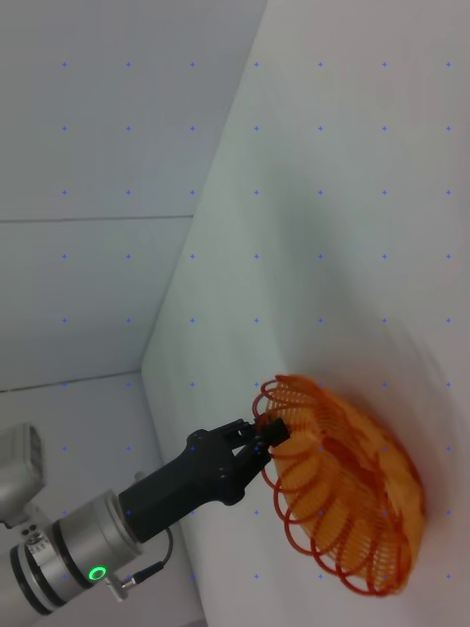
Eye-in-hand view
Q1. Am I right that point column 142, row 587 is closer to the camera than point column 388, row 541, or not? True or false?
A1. False

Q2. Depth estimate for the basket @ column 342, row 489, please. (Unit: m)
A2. 0.463 metres

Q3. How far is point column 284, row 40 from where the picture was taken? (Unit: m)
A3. 0.494 metres

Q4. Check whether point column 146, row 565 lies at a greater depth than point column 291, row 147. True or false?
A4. True

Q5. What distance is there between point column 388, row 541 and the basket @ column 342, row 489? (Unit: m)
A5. 0.062 metres

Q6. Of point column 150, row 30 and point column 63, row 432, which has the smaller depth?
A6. Point column 150, row 30

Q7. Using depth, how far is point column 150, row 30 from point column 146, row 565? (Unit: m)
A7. 0.711 metres

